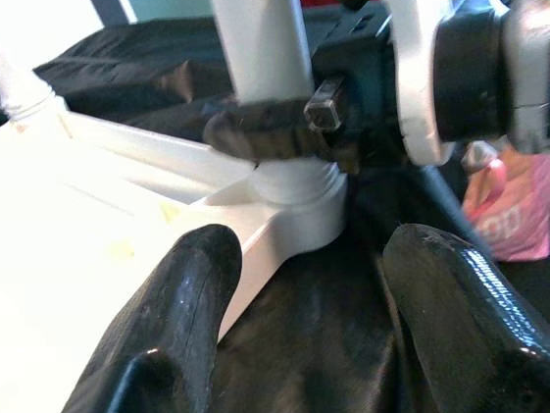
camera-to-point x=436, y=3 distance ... 4.9 inches.
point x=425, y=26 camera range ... 4.7 inches.
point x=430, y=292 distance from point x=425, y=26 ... 3.4 inches.
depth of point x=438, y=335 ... 2.9 inches.
